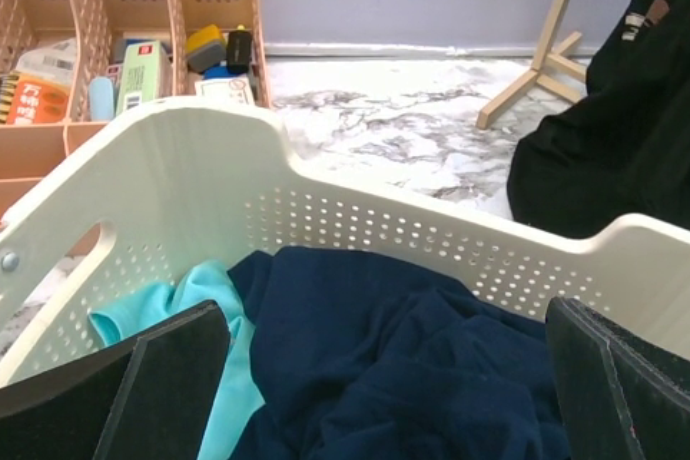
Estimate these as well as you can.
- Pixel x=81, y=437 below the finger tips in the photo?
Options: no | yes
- yes
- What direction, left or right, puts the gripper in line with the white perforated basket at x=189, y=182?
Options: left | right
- left
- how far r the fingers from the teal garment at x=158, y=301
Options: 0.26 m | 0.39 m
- 0.26 m
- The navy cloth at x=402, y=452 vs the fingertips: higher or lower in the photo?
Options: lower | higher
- lower
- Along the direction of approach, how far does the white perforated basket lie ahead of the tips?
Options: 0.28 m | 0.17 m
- 0.17 m
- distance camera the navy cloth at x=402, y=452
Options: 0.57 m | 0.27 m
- 0.27 m
